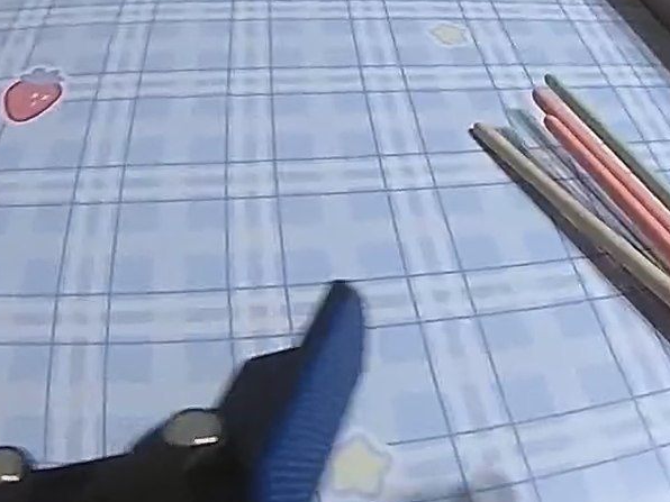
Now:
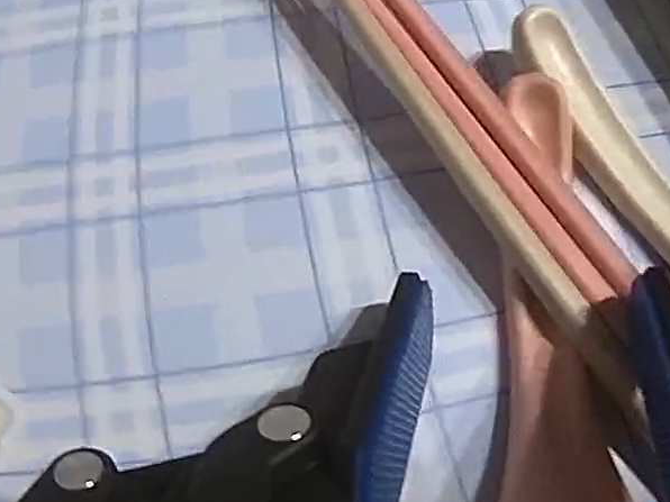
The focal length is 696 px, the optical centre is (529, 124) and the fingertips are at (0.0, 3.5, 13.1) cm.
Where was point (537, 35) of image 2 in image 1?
out of view
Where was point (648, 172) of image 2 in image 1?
out of view
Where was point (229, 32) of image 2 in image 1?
[509, 190]
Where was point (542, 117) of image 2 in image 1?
out of view
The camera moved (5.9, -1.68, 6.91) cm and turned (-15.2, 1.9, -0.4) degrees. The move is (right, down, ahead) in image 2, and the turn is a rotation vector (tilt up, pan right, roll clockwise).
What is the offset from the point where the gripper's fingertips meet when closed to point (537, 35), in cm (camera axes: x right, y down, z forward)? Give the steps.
Same point in image 1: out of view, so can't triangulate
Depth by eye ≈ 16.1 cm
Right of the camera = (x - centre x) * depth / focal length = (537 - 529) * 16.1 / 696 = 0.2 cm
Down from the camera = (y - centre y) * depth / focal length = (35 - 124) * 16.1 / 696 = -2.1 cm
Offset = (right, down, depth) - fingertips = (0.2, -2.1, 16.1) - (0.0, 3.5, 13.1) = (0.2, -5.6, 3.0) cm
Would closing now pinch that exact spot? no
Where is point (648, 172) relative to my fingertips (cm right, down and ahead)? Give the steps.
Same point in image 1: out of view, so can't triangulate
Depth by eye ≈ 15.8 cm
Right of the camera = (x - centre x) * depth / focal length = (648 - 529) * 15.8 / 696 = 2.7 cm
Down from the camera = (y - centre y) * depth / focal length = (172 - 124) * 15.8 / 696 = 1.1 cm
Offset = (right, down, depth) - fingertips = (2.7, 1.1, 15.8) - (0.0, 3.5, 13.1) = (2.7, -2.4, 2.7) cm
Would closing now pinch that exact spot? no
